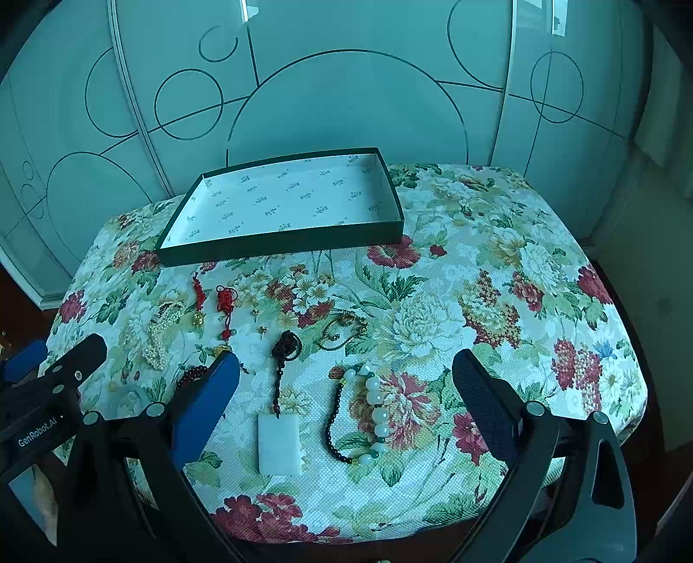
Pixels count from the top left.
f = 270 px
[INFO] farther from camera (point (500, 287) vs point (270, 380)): Point (500, 287).
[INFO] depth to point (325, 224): 34.8 centimeters.
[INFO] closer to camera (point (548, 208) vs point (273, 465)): Point (273, 465).
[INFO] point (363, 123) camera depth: 42.8 centimeters.
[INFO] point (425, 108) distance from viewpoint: 40.5 centimeters.
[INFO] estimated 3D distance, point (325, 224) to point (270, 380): 21.2 centimeters.
